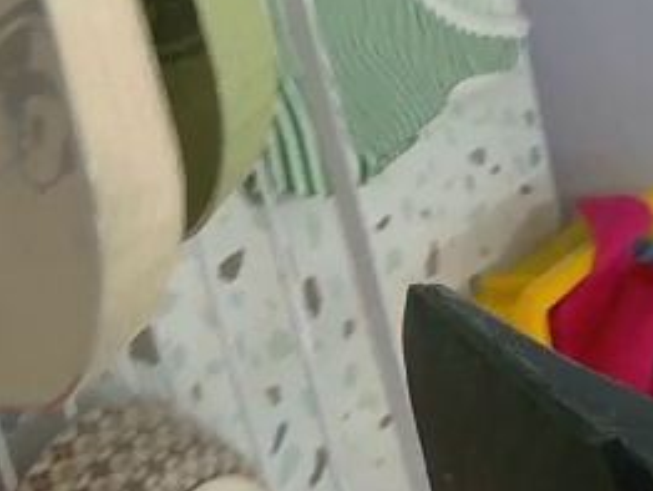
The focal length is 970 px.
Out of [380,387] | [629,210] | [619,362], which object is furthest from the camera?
[629,210]

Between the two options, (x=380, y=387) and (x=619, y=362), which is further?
(x=619, y=362)

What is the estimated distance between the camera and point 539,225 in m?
0.70

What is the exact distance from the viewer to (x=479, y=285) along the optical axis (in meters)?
0.62

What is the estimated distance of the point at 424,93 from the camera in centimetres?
53.2

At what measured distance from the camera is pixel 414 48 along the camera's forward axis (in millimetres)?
542

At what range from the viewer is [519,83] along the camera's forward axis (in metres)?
0.69

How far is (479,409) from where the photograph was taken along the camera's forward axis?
122 millimetres

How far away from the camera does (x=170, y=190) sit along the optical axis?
189mm

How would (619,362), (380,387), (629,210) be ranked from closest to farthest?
(380,387) < (619,362) < (629,210)

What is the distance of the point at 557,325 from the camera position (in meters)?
0.59

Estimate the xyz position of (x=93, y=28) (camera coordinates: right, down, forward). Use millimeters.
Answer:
(-43, -40, 175)

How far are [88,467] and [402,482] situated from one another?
25.9 centimetres

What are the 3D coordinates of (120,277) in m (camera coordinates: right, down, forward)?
(-0.038, 0.006, 0.179)

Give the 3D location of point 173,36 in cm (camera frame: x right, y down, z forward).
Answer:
(-3.4, -4.7, 21.3)

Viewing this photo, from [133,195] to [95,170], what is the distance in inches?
0.42

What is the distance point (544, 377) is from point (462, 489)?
1.01 inches

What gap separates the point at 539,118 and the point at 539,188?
0.09m

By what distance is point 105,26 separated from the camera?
0.18 m

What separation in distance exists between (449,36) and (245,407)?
0.845 feet

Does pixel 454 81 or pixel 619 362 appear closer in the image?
pixel 454 81

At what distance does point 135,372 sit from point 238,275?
0.245ft
